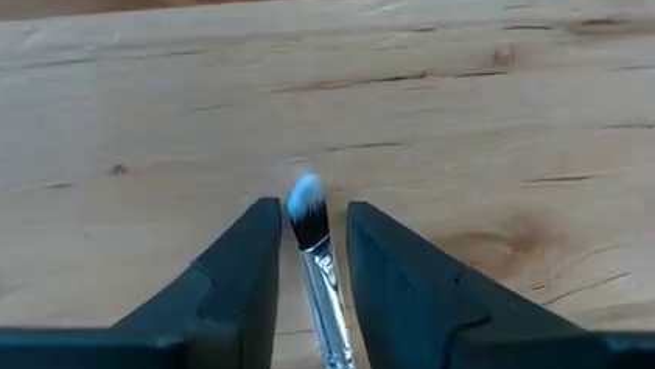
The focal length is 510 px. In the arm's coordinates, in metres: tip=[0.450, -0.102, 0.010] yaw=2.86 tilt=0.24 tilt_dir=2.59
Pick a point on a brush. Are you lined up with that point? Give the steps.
Brush: at (316, 276)
Spot straight below the gripper: (320, 228)
Offset right in the picture ~ -0.002 m
Offset up in the picture ~ -0.007 m
Picture right, in the arm's axes = (cos(yaw), sin(yaw)) = (cos(2.86), sin(2.86)) = (-0.961, 0.278)
Picture up, in the arm's axes = (-sin(yaw), cos(yaw)) = (-0.278, -0.961)
Move = offset right * picture right + offset up * picture up = -0.002 * (-0.961, 0.278) + (-0.007) * (-0.278, -0.961) = (0.004, 0.006) m
New position = tip + move = (0.450, -0.102) + (0.004, 0.006) = (0.454, -0.096) m
Distance to move = sqrt(0.004**2 + 0.006**2) = 0.007 m
Lined up (within 0.02 m)? 0.007 < 0.02, so yes
